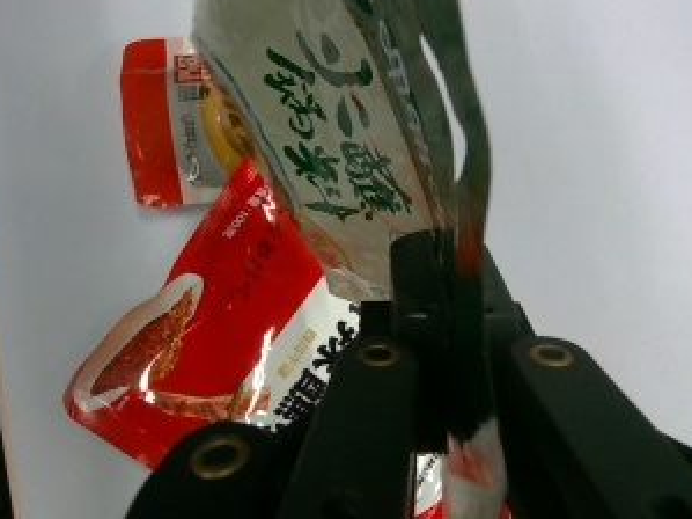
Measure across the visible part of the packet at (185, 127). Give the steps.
Real size ≈ 8.9 cm
Edge pixels: (176, 38), (193, 202)
Size in pixels = √((193 - 176)² + (202 - 38)²) = 165 px
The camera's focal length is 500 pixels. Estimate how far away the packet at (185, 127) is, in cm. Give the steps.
Distance from the camera = focal length × real size / size in pixels = 500 × 8.9 / 165 = 27.0 cm
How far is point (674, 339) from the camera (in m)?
0.303
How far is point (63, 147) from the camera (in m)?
0.248
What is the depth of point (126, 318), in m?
0.235
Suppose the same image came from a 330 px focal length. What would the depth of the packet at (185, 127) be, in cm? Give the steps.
Distance from the camera = focal length × real size / size in pixels = 330 × 8.9 / 165 = 17.8 cm
